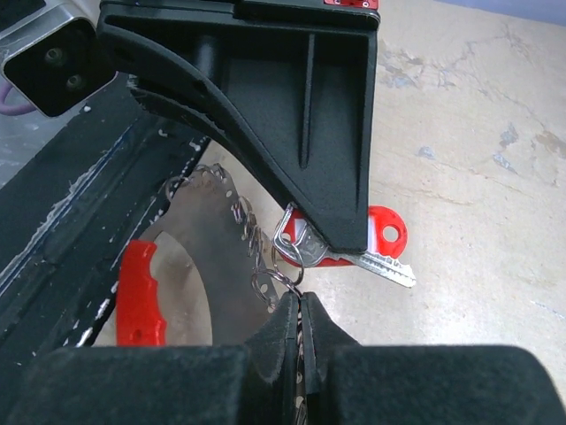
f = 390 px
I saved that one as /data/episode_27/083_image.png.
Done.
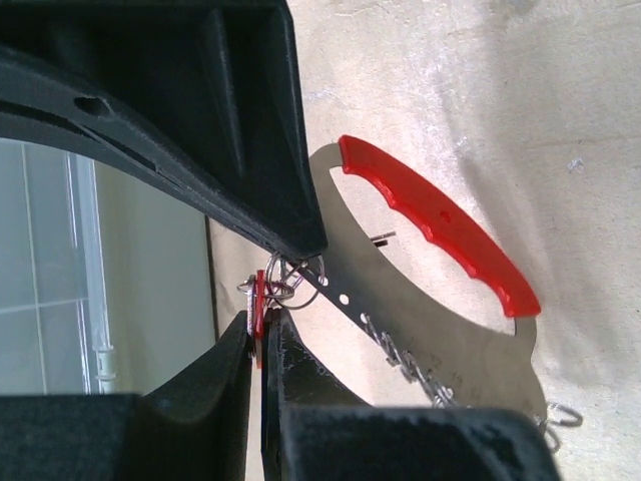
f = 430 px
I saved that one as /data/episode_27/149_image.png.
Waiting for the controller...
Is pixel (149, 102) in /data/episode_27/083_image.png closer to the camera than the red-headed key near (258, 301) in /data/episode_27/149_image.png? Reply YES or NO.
NO
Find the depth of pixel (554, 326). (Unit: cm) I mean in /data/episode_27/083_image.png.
23.2 cm
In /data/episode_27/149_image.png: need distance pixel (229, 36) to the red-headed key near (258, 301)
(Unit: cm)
7.9 cm
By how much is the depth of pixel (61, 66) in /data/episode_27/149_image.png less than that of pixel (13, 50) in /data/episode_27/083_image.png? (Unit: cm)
6.2 cm
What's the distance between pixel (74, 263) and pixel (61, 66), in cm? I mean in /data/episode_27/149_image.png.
22.5 cm
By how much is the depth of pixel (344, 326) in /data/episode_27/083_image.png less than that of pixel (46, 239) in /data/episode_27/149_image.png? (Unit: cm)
4.8 cm
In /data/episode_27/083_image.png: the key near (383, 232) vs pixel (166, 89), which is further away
pixel (166, 89)
